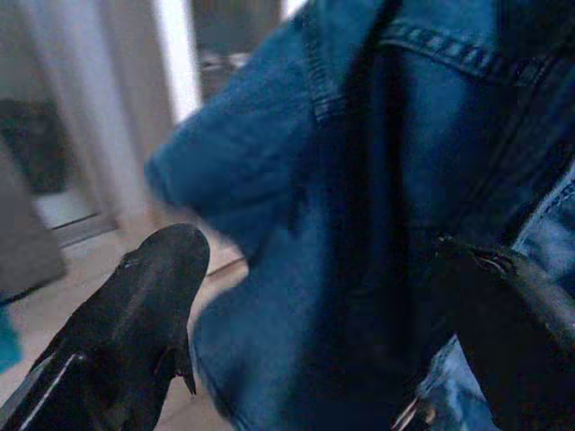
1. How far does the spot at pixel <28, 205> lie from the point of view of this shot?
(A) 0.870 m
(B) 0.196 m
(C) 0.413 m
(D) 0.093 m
(A)
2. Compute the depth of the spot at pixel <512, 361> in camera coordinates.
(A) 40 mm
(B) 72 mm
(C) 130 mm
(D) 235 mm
(B)
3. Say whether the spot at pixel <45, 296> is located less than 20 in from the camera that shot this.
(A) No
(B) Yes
(A)
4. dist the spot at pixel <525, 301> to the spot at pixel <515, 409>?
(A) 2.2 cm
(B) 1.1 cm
(A)
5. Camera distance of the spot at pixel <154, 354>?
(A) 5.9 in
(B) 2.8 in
(B)
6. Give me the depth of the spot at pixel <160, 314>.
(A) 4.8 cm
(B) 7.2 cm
(B)
